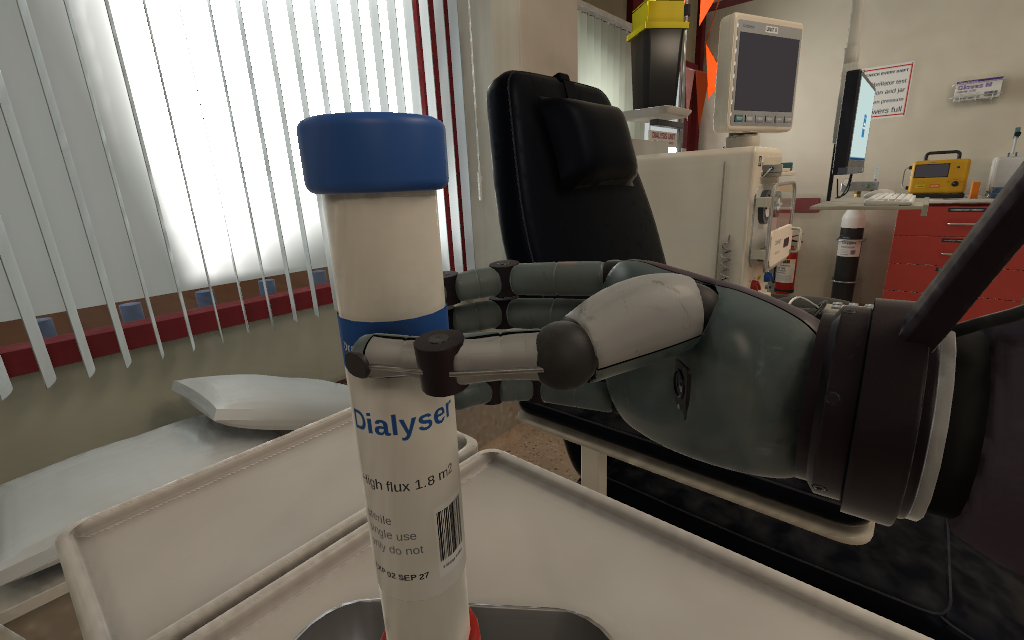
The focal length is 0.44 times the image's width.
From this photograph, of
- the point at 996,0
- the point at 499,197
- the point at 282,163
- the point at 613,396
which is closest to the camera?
the point at 613,396

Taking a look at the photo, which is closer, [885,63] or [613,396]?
[613,396]

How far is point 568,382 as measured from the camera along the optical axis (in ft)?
0.47

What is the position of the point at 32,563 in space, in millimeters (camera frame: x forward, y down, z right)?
(989, 516, -1017)

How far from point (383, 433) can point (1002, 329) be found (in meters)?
0.19

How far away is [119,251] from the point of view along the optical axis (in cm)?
135.1

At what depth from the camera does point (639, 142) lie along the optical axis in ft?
8.56

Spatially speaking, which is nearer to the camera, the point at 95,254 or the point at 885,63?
the point at 95,254

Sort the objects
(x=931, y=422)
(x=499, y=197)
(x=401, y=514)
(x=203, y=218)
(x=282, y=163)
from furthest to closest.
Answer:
(x=282, y=163) > (x=203, y=218) > (x=499, y=197) > (x=401, y=514) > (x=931, y=422)

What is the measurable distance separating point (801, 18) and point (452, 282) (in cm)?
468.8

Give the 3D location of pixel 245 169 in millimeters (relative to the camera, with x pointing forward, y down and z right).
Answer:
(1567, -506, -895)

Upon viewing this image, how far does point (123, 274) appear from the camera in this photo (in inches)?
53.75

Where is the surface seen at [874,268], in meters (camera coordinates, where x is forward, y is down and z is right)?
(3.691, -0.407, 2.868)

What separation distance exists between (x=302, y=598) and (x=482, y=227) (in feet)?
6.50

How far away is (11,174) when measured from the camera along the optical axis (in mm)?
1170

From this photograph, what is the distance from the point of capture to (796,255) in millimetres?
3909

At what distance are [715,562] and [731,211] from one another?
1339 mm

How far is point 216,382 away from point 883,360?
1543 millimetres

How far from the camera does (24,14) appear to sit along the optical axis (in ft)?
3.40

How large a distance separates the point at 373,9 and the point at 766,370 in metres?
2.00

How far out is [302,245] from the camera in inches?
68.92

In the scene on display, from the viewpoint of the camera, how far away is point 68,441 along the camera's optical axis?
1307 mm
